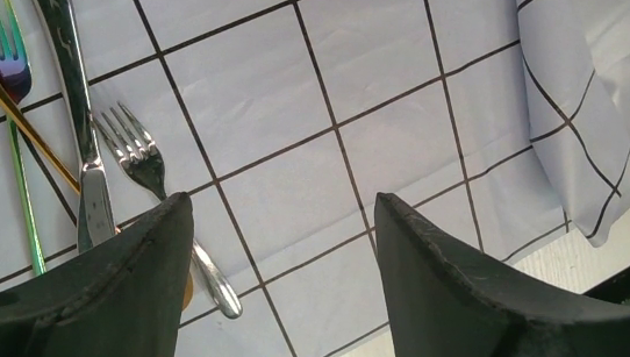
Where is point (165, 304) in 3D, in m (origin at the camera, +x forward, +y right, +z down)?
(0.112, -0.033, 0.028)

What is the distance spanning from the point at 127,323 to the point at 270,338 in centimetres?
28.6

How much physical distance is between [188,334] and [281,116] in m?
0.158

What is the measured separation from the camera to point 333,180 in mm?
334

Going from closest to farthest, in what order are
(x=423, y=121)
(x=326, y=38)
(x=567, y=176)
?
1. (x=326, y=38)
2. (x=423, y=121)
3. (x=567, y=176)

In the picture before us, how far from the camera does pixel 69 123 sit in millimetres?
260

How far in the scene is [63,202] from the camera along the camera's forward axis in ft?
0.901

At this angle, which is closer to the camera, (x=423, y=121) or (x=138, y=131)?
(x=138, y=131)

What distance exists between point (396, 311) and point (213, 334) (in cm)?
25.0

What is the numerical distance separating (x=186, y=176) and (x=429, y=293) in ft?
0.740

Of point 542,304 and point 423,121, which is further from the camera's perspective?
point 423,121

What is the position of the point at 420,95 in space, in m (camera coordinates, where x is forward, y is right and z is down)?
(0.335, 0.070, -0.055)

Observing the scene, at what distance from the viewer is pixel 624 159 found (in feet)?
1.307

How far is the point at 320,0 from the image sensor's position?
0.287 meters

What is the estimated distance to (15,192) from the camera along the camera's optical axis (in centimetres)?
26.4

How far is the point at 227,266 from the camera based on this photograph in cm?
32.7

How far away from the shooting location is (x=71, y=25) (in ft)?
0.796

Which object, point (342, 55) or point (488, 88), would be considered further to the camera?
point (488, 88)

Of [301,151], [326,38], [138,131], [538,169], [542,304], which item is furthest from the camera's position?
[538,169]

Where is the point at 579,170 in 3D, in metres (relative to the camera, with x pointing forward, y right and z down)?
(0.370, 0.191, -0.006)

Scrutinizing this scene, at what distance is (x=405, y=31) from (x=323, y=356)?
0.790 ft

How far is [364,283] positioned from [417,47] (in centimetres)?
17.1

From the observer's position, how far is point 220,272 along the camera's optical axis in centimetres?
32.6
